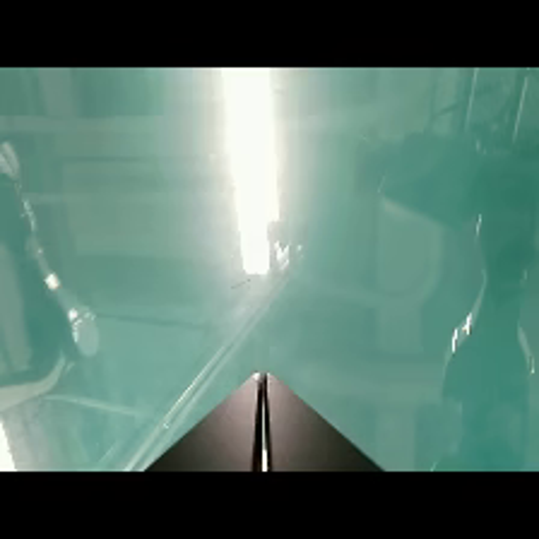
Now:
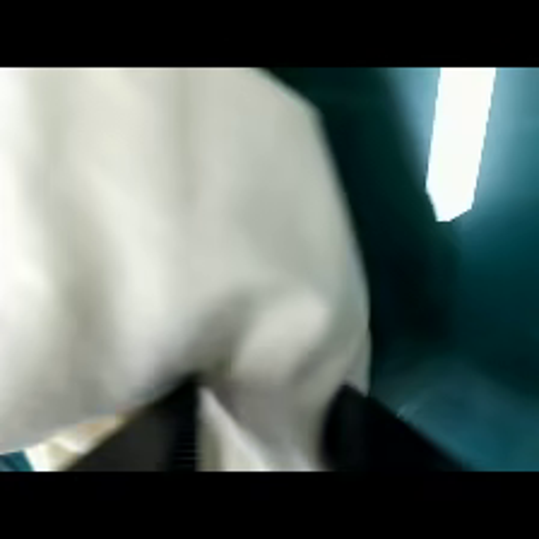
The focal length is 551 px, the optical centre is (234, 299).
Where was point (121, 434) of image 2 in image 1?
on the gripper
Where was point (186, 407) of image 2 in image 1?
on the gripper
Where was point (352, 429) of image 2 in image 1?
on the gripper
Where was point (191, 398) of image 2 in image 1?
on the gripper
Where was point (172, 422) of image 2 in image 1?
on the gripper
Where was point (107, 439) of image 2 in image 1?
on the gripper
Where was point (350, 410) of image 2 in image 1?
on the gripper
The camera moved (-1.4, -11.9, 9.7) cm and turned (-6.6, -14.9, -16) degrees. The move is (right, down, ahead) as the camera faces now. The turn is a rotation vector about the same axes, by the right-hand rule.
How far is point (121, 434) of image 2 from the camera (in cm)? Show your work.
Match in image 1: it moves with the camera, so can't triangulate
Estimated depth ≈ 12.0 cm
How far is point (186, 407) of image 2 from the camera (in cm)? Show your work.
Match in image 1: it moves with the camera, so can't triangulate
Estimated depth ≈ 13.6 cm
